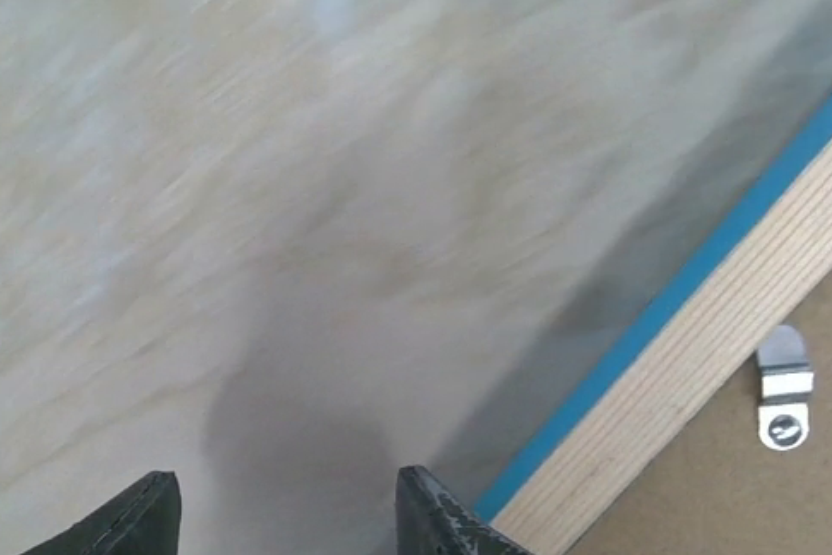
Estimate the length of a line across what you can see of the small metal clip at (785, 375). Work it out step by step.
Physical span ≈ 2.4 cm
Edges: (784, 326), (787, 449)
Apparent span = √((787 - 784)² + (449 - 326)²) = 123 px
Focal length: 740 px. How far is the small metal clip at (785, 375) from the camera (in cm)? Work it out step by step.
Depth = focal length × physical span / apparent span = 740 × 2.4 / 123 = 14.4 cm
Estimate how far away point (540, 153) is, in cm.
14.3
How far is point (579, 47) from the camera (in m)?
0.138
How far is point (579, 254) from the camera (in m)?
0.144
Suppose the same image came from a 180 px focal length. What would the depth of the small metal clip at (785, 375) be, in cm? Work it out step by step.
Depth = focal length × physical span / apparent span = 180 × 2.4 / 123 = 3.5 cm
